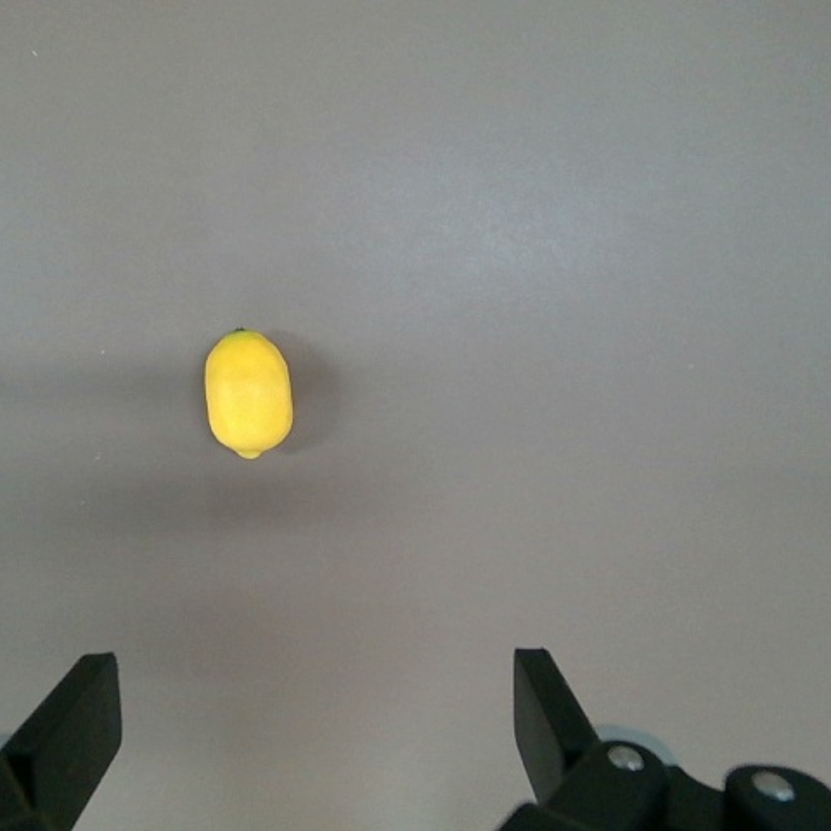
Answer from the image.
> Find the true width of the lemon. Report lengths in inches. Roughly is fine.
2 inches
> What's the z-distance of the lemon from the camera?
A. 11 inches B. 18 inches C. 7 inches D. 4 inches
B.
> How much does the lemon measure along its longest side?
A. 1 inch B. 4 inches C. 7 inches D. 2 inches
B.
